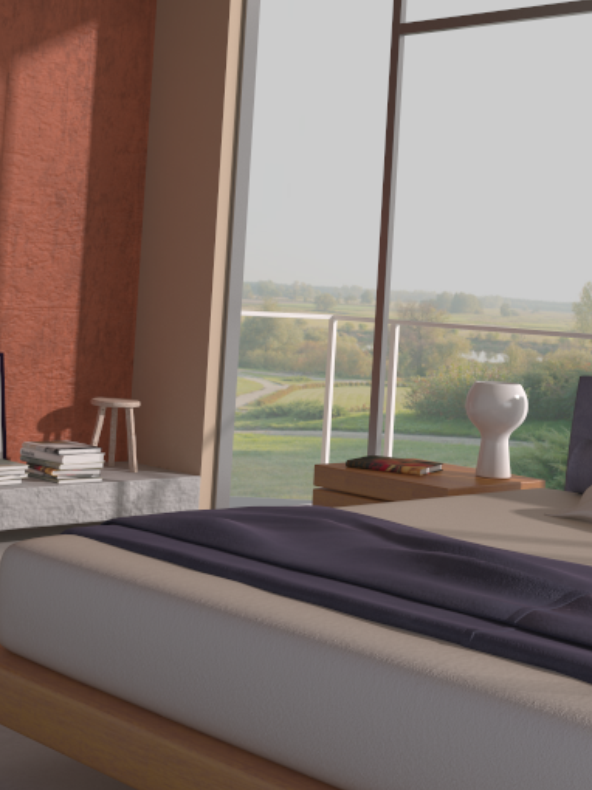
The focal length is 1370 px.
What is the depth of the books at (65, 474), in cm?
636.3
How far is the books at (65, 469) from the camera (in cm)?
634.4
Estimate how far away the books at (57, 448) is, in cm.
636.8
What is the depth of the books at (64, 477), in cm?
635.8
